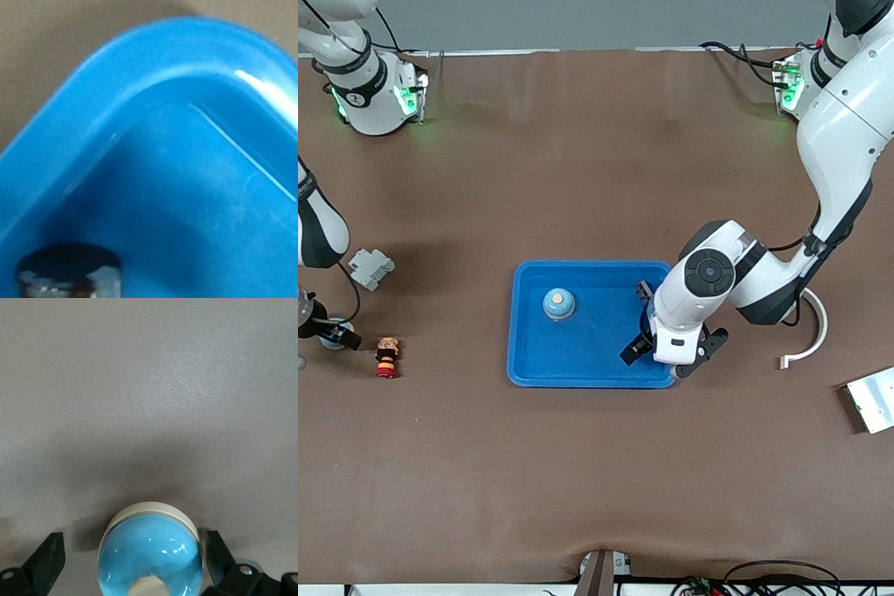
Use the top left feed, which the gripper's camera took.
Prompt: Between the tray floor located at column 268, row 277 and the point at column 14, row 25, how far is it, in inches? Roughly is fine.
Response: 4 in.

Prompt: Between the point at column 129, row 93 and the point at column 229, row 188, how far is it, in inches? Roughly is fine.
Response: 2 in.

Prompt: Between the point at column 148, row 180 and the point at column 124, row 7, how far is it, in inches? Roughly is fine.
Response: 2 in.

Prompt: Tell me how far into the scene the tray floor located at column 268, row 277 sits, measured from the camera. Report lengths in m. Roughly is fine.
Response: 0.17 m.

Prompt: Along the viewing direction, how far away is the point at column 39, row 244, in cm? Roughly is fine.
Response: 16 cm.

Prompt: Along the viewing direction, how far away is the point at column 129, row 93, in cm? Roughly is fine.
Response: 12 cm.

